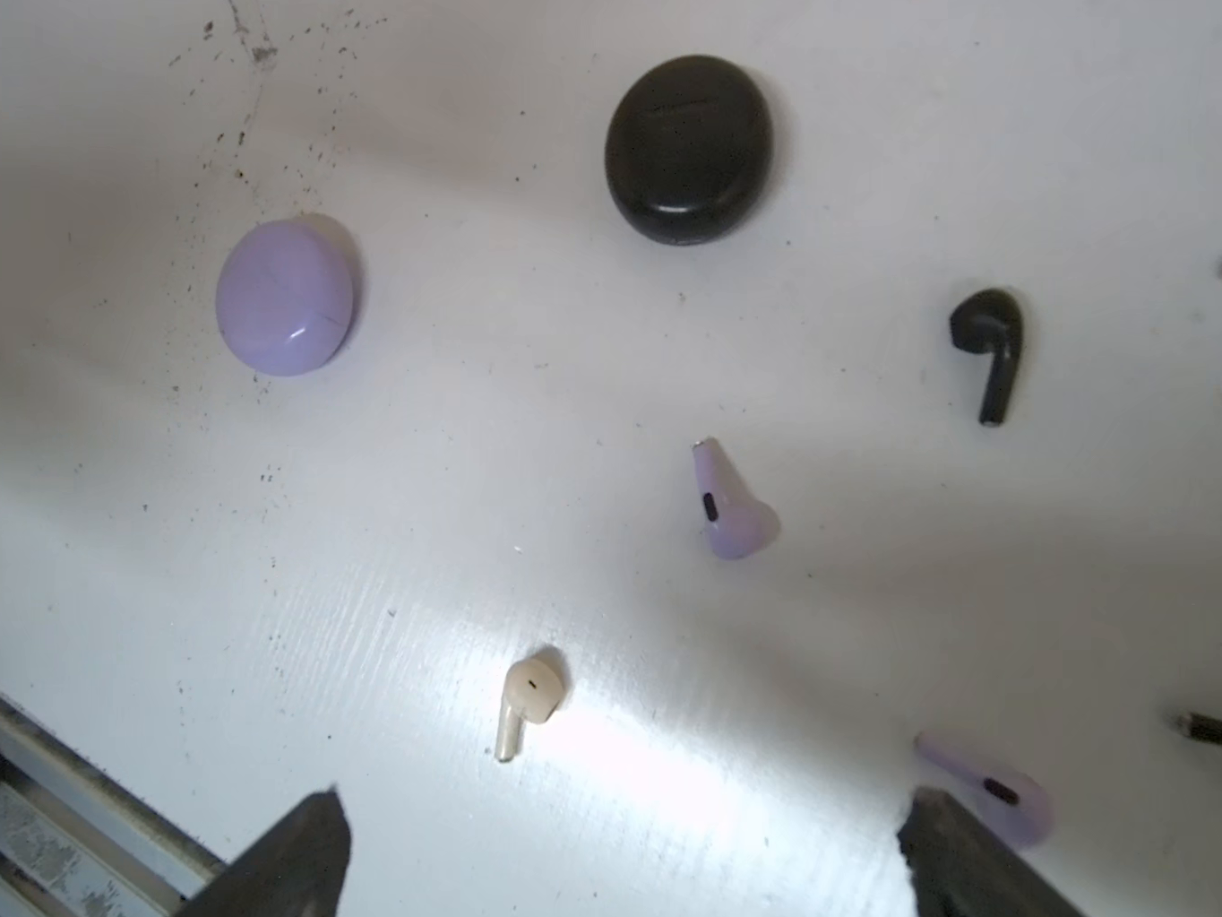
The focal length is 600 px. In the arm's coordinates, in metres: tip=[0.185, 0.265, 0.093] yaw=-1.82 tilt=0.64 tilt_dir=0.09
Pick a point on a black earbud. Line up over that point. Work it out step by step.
Black earbud: pixel (989, 317)
Going straight down, the gripper lands at: (688, 705)
Offset right in the image ≈ 0.081 m
Offset up in the image ≈ 0.097 m
Image right, in the arm's axes = (cos(yaw), sin(yaw)) = (cos(-1.82), sin(-1.82)) = (-0.247, -0.969)
Image up, in the arm's axes = (-sin(yaw), cos(yaw)) = (0.969, -0.247)
Move = offset right × image right + offset up × image up = 0.081 × (-0.247, -0.969) + 0.097 × (0.969, -0.247) = (0.074, -0.102) m
Goal = tip + move = (0.185, 0.265) + (0.074, -0.102) = (0.259, 0.163) m
Distance to move = √(0.074² + (-0.102)²) = 0.126 m
Already lined up (within 0.02 m)? 0.126 ≥ 0.02, so no
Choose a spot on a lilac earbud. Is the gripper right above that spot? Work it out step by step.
Lilac earbud: pixel (738, 519)
Going straight down, the gripper lands at: (688, 705)
Offset right in the image ≈ 0.016 m
Offset up in the image ≈ 0.050 m
Image right, in the arm's axes = (cos(yaw), sin(yaw)) = (cos(-1.82), sin(-1.82)) = (-0.247, -0.969)
Image up, in the arm's axes = (-sin(yaw), cos(yaw)) = (0.969, -0.247)
Move = offset right × image right + offset up × image up = 0.016 × (-0.247, -0.969) + 0.050 × (0.969, -0.247) = (0.044, -0.028) m
Goal = tip + move = (0.185, 0.265) + (0.044, -0.028) = (0.229, 0.237) m
Distance to move = √(0.044² + (-0.028)²) = 0.052 m
Lined up (within 0.02 m)? 0.052 ≥ 0.02, so no
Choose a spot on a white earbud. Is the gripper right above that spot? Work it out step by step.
White earbud: pixel (535, 691)
Going straight down, the gripper lands at: (688, 705)
Offset right in the image ≈ -0.044 m
Offset up in the image ≈ 0.004 m
Image right, in the arm's axes = (cos(yaw), sin(yaw)) = (cos(-1.82), sin(-1.82)) = (-0.247, -0.969)
Image up, in the arm's axes = (-sin(yaw), cos(yaw)) = (0.969, -0.247)
Move = offset right × image right + offset up × image up = -0.044 × (-0.247, -0.969) + 0.004 × (0.969, -0.247) = (0.015, 0.042) m
Goal = tip + move = (0.185, 0.265) + (0.015, 0.042) = (0.200, 0.307) m
Distance to move = √(0.015² + 0.042²) = 0.045 m
Lined up (within 0.02 m)? 0.045 ≥ 0.02, so no
